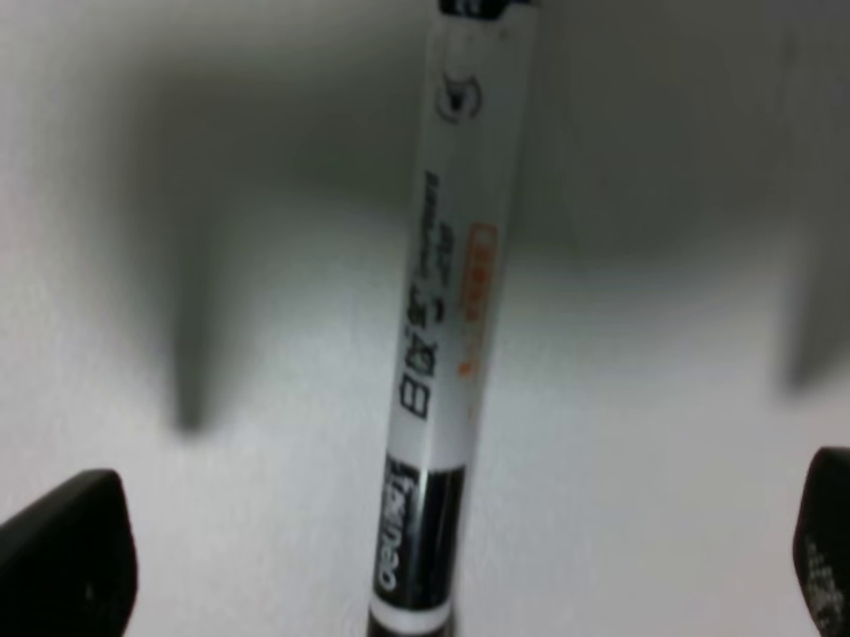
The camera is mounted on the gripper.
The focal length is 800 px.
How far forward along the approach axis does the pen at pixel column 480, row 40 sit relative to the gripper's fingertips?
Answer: ~0.013 m.
